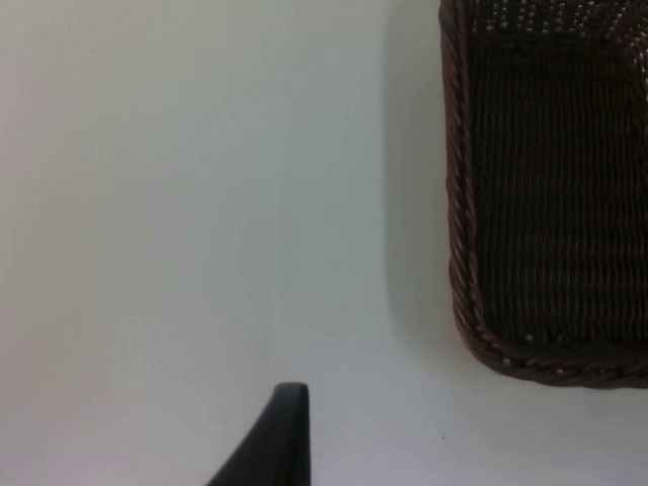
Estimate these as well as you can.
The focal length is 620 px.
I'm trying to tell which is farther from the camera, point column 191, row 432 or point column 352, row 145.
Point column 352, row 145.
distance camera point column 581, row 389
Its depth is about 15.7 inches.
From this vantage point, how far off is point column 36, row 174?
16.0 inches, roughly.
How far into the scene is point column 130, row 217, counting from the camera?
It's roughly 15.9 inches from the lens.
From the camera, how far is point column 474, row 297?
I'd say 13.3 inches.
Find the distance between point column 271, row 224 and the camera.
Roughly 16.3 inches.
